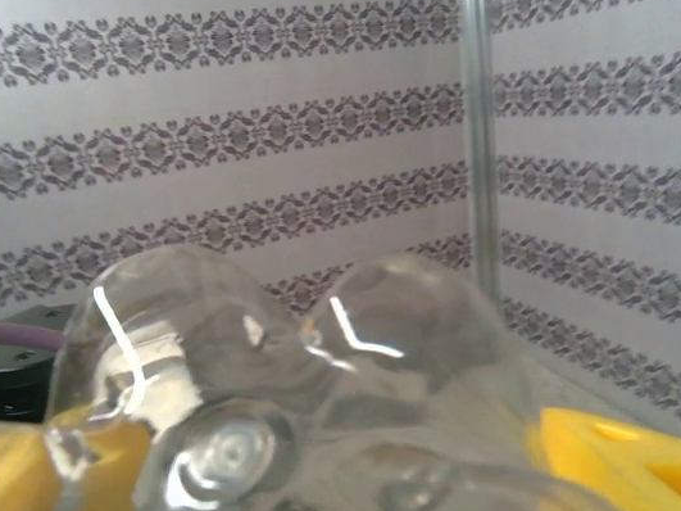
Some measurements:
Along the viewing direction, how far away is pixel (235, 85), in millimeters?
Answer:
707 millimeters.
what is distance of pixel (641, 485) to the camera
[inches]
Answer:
2.6 inches.
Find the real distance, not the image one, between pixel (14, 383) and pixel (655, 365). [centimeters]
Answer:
76.5 centimeters.
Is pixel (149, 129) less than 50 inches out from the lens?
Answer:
Yep.
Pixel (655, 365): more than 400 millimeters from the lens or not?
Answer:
Yep.
